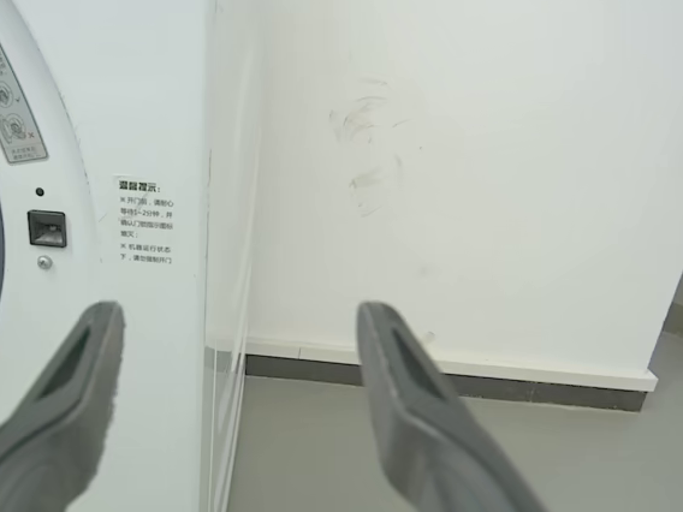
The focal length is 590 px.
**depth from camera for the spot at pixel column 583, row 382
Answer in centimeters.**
107.4 cm

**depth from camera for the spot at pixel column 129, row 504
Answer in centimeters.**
39.5 cm

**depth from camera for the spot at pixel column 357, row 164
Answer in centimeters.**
93.7 cm

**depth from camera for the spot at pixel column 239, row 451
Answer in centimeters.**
87.9 cm

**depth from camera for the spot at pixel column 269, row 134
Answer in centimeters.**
89.4 cm

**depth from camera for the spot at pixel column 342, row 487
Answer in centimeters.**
84.1 cm

